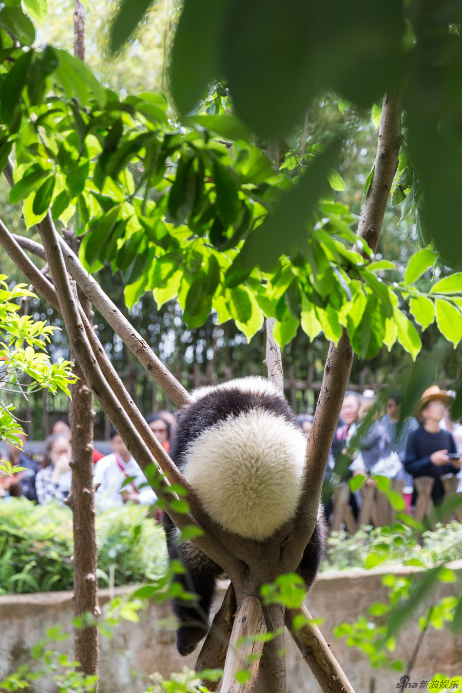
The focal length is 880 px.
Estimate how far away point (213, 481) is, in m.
3.866
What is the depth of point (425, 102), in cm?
198.5
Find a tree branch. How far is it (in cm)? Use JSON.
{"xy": [345, 349], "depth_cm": 361.4}
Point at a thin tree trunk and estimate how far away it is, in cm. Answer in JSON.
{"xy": [81, 475], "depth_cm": 498.4}
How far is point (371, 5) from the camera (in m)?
1.957
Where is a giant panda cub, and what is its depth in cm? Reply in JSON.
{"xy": [236, 483], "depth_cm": 385.4}
